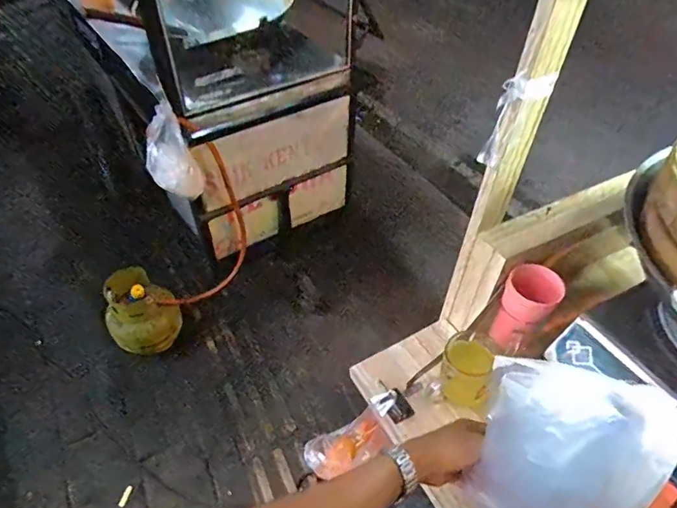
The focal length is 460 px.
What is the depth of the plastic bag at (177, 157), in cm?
117.3
